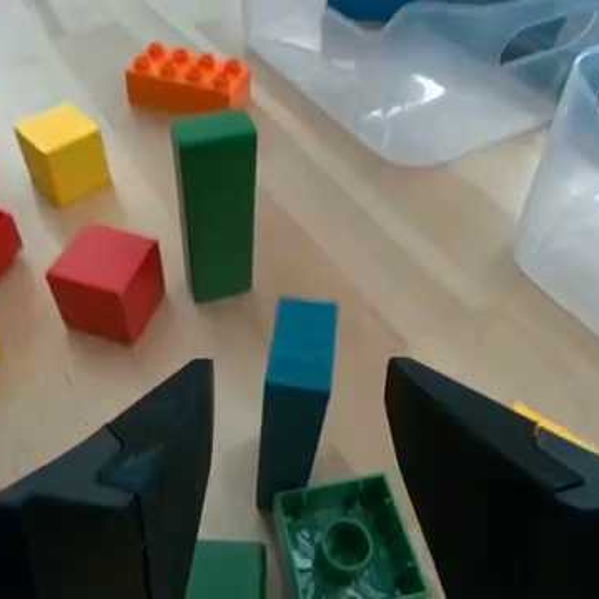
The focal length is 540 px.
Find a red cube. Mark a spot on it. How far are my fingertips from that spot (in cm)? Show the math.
Where the fingertips would meet: pixel (302, 393), depth ≈ 10.9 cm
Red cube: pixel (107, 282), depth ≈ 18.4 cm
Ahead = object depth - fingertip depth = 18.4 - 10.9 = 7.5 cm
Right of the fingertips ≈ -5.9 cm
Down from the fingertips ≈ -2.5 cm
Distance = √(ahead² + right² + down²) = √(7.5² + (-5.9)² + (-2.5)²) = 9.9 cm
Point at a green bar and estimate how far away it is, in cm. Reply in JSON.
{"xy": [217, 200], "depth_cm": 17.8}
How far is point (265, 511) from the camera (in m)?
0.164
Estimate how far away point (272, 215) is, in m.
0.251
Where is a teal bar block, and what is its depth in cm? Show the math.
Pixel: (298, 391)
Edges: (263, 401), (325, 411)
Size in the image = √((325 - 263)² + (411 - 401)²) = 63 px
Actual size ≈ 1.3 cm
Distance from the camera = focal length × actual size / size in the image = 540 × 1.3 / 63 = 11.1 cm
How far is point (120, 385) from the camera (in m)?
0.192
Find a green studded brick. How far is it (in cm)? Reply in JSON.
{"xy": [340, 533], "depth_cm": 14.2}
